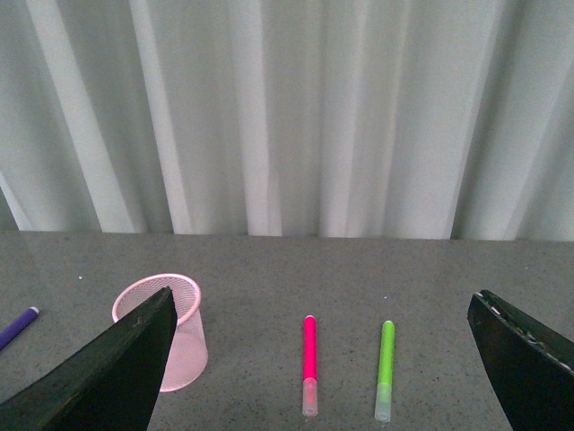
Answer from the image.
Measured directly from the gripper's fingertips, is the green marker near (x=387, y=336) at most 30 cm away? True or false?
false
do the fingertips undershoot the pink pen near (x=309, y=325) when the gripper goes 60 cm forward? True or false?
false
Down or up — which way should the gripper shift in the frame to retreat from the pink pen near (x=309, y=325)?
up
